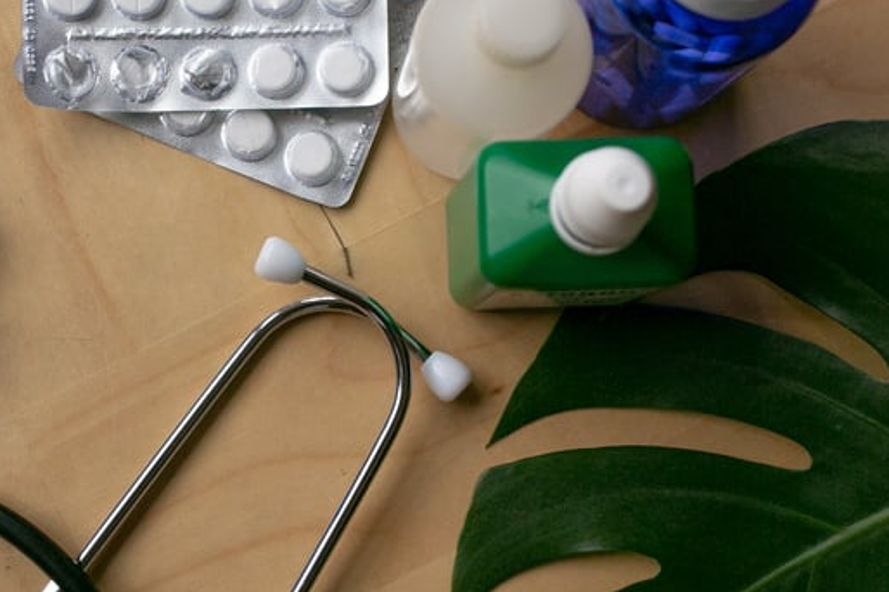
<question>I'm trying to figure out if the blister pack of white tablets at 249,71 or the green plastic bottle at 571,222 is closer to the camera. Which? Answer in JSON.</question>
<answer>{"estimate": "green plastic bottle"}</answer>
<question>i need the depth for the white plastic bottle at 490,64
(in cm) Answer in JSON.</question>
<answer>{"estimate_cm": 39.1}</answer>
